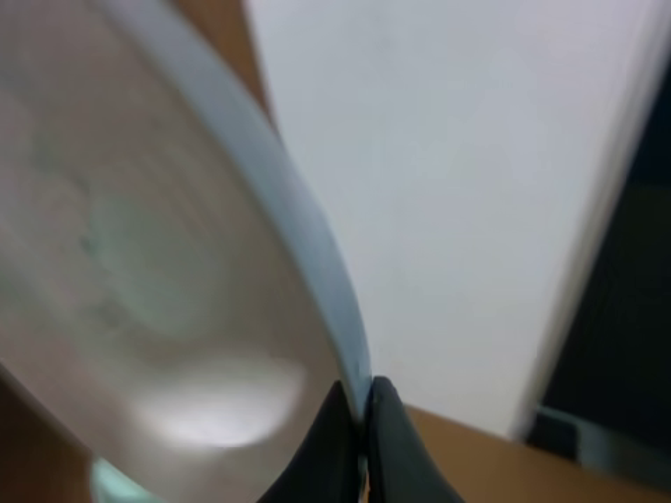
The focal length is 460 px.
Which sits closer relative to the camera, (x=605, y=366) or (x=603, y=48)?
(x=603, y=48)

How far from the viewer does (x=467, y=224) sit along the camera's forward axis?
1.744ft

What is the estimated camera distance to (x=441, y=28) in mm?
396

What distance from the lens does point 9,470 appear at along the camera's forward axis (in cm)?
33.6

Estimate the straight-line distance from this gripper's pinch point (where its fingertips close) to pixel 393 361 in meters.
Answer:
0.743

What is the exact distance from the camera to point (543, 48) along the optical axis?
0.370 meters

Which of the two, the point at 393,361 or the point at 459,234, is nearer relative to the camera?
the point at 459,234

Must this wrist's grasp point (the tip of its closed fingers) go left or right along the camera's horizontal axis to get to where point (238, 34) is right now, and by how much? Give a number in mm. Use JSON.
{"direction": "left", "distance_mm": 101}

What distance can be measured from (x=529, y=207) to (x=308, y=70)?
0.279m

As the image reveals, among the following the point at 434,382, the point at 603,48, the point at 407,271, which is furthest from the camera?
the point at 434,382

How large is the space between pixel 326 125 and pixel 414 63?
13.2 centimetres

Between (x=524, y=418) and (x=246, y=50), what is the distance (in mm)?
718

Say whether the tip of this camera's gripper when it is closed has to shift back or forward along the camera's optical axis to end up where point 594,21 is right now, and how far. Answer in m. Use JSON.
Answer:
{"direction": "forward", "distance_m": 0.247}

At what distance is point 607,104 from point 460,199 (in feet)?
0.574

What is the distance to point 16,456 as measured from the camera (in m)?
0.338

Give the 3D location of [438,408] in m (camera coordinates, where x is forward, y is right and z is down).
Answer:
(0.864, 0.198, 0.302)

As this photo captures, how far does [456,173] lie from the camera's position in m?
0.491

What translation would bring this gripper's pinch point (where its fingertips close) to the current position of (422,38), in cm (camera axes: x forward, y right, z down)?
(31.4, 7.6, -22.9)

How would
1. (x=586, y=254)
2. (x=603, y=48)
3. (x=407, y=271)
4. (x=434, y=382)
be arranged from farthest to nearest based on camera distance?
(x=434, y=382) > (x=407, y=271) > (x=586, y=254) > (x=603, y=48)

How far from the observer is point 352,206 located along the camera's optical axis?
592 millimetres

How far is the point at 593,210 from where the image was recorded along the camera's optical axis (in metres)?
0.457

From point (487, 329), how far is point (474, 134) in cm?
30.9

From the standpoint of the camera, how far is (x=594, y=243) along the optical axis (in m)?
0.494

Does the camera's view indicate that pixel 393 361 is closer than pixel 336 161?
No

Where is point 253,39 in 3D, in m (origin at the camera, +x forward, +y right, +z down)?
(0.482, -0.086, -0.225)

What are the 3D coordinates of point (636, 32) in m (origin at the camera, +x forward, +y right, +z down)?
(0.335, 0.231, -0.168)

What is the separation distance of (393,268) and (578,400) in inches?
17.22
